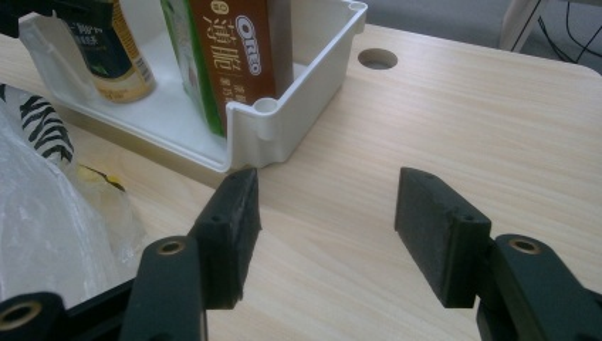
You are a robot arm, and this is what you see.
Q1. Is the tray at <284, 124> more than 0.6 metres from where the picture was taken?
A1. no

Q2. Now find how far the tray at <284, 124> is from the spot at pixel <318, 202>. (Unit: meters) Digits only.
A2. 0.071

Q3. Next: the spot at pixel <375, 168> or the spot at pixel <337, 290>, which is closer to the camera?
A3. spot at pixel <337, 290>

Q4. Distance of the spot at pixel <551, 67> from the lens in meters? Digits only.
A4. 0.374

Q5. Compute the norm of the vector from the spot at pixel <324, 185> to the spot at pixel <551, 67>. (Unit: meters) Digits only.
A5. 0.335

